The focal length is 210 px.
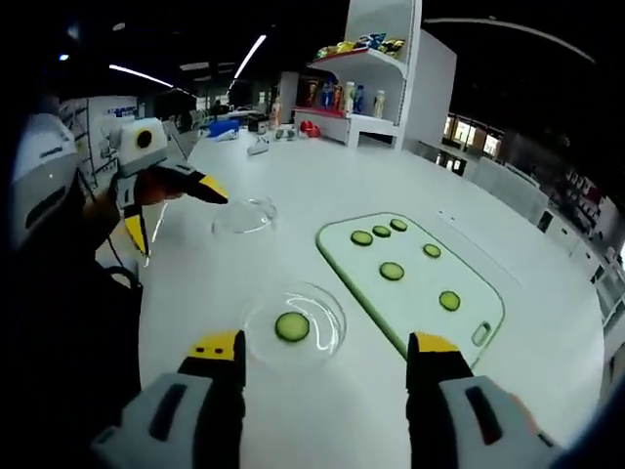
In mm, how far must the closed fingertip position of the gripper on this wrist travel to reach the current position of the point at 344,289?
112

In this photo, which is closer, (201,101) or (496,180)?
(496,180)

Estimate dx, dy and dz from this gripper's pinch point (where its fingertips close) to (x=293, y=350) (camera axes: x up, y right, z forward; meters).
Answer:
(-0.052, -0.040, 0.042)

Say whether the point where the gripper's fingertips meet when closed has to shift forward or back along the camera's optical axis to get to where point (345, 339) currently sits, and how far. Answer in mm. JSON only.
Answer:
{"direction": "forward", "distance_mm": 57}

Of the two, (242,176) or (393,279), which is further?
(242,176)

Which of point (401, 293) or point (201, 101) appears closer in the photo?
point (401, 293)

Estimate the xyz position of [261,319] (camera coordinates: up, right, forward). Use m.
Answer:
(-0.086, -0.065, 0.193)

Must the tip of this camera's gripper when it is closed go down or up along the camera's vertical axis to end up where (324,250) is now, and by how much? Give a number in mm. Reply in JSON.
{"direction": "up", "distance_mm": 34}

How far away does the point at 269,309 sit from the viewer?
20.4 cm

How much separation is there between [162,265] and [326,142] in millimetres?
969

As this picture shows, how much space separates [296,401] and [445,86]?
3.937 meters

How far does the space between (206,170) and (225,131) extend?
2.460 feet

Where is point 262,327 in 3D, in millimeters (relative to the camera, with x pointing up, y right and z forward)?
(-92, -62, 185)

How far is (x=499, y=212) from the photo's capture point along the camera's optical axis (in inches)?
21.93

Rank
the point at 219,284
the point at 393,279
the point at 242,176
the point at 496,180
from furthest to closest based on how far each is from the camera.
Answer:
the point at 496,180, the point at 242,176, the point at 393,279, the point at 219,284

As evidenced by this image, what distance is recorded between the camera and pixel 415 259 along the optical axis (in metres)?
0.287

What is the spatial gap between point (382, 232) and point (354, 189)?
196mm

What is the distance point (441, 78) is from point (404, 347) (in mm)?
3749

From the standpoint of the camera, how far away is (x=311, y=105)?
4.090 ft

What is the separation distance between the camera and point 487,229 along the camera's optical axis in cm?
42.5

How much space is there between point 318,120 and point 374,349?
120.0 centimetres

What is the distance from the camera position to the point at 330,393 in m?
0.138

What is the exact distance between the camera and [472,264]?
0.295 metres

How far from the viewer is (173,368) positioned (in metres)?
0.123

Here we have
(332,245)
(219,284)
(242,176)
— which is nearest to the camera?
(219,284)

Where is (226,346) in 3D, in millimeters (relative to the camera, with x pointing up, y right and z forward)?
(-52, -45, 78)

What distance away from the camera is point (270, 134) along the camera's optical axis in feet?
3.551
